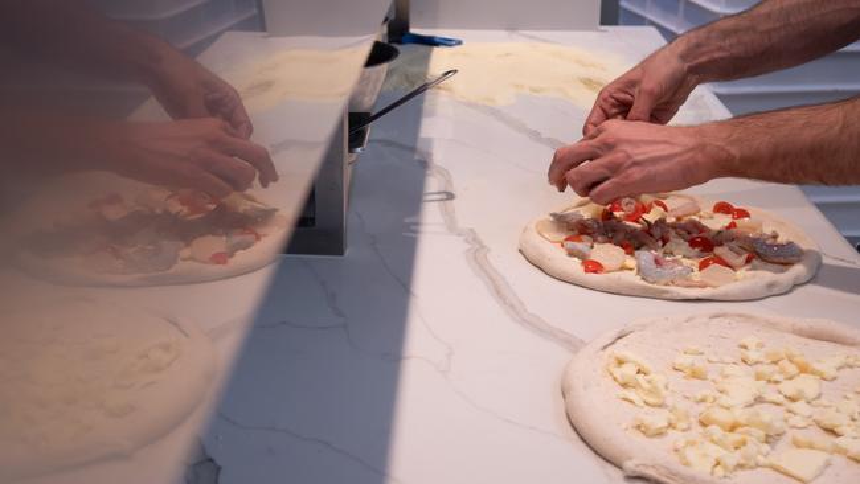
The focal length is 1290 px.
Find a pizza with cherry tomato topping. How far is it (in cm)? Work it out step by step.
Position in the image: (671, 249)
Edge pixels: (520, 238), (819, 257)
Size in pixels = √((819 - 520)² + (257 - 238)²) = 300 px
True size ≈ 30.7 cm
Distance = focal length × true size / size in pixels = 1290 × 30.7 / 300 = 132.0 cm
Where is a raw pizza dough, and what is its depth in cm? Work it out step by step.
Position in the image: (647, 290)
Edge pixels: (520, 250), (817, 269)
Size in pixels = √((817 - 520)² + (269 - 250)²) = 298 px
True size ≈ 29.3 cm
Distance = focal length × true size / size in pixels = 1290 × 29.3 / 298 = 126.8 cm
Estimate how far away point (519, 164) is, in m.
1.56
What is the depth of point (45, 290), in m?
0.67
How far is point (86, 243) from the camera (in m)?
0.70
